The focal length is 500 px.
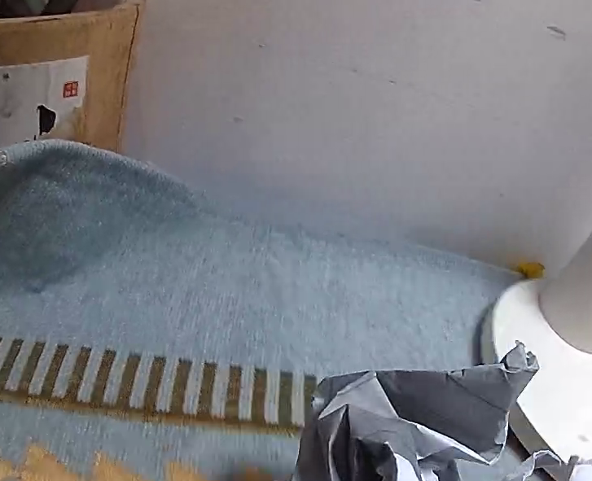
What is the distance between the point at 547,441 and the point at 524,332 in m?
0.067

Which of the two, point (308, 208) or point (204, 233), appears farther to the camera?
point (308, 208)

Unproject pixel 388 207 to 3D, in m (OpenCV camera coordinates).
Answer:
(0.051, -0.020, 0.282)

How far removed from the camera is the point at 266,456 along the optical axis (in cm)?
17.0

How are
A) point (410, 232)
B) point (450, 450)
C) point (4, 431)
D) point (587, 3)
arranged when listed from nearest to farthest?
point (450, 450), point (4, 431), point (587, 3), point (410, 232)

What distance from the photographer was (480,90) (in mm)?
241

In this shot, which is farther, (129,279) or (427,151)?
(427,151)

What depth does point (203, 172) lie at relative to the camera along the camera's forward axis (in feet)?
0.872

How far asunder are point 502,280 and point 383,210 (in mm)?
89

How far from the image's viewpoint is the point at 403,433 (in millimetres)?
108

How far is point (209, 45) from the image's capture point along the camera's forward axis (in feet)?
0.750

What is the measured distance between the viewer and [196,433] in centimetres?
17.2

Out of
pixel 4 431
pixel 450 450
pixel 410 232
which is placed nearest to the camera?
pixel 450 450

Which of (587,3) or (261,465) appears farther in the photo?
(587,3)

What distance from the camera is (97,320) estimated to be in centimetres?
20.2

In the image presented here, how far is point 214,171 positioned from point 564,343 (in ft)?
0.690

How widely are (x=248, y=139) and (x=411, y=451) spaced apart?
0.191 meters

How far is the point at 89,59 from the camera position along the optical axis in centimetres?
16.7

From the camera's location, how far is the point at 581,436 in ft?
0.616

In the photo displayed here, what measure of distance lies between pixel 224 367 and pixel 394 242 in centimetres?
13.7

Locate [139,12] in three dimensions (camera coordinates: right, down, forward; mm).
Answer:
(-68, -98, 189)

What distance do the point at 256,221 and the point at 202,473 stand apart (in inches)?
5.71

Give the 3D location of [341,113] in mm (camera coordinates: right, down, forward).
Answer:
(21, -65, 250)
